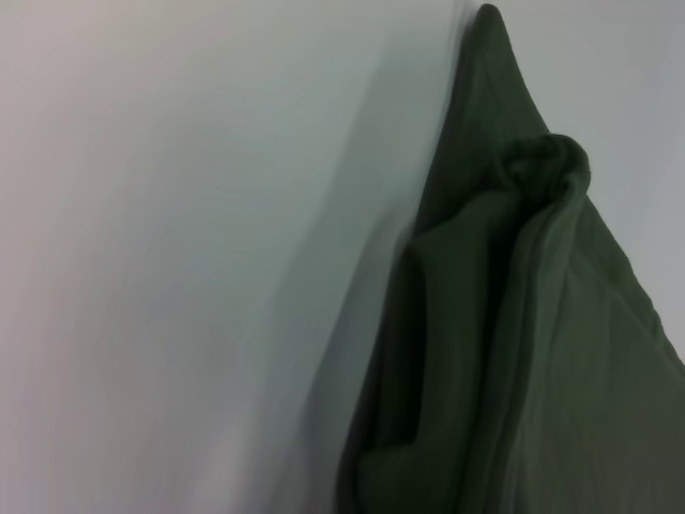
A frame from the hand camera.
Prompt: Between point (206, 110) and point (374, 265), how far is it?
(1) 11 cm
(2) 7 cm
(3) 5 cm
(4) 3 cm
Response: 2

Prompt: How far does the camera sit from point (287, 232)?
(1) 17 cm
(2) 37 cm
(3) 79 cm
Response: 1

Prompt: For this image, determine the depth of point (257, 38).
(1) 30 cm
(2) 9 cm
(3) 17 cm
(4) 5 cm
Response: 3

Prompt: What's the depth of point (374, 265) in this frame?
(1) 20 cm
(2) 40 cm
Response: 1

Prompt: What distance is point (526, 32) from the camera at?
(1) 14 cm
(2) 7 cm
(3) 29 cm
Response: 3

Prompt: Checking: how far is point (526, 32) from point (365, 168)?
(1) 14 cm
(2) 4 cm
(3) 2 cm
(4) 7 cm
Response: 1

Prompt: What's the depth of point (365, 168) in this frame?
(1) 42 cm
(2) 20 cm
(3) 89 cm
Response: 2

Prompt: What is the depth value of point (206, 110)?
(1) 32 cm
(2) 15 cm
Response: 2

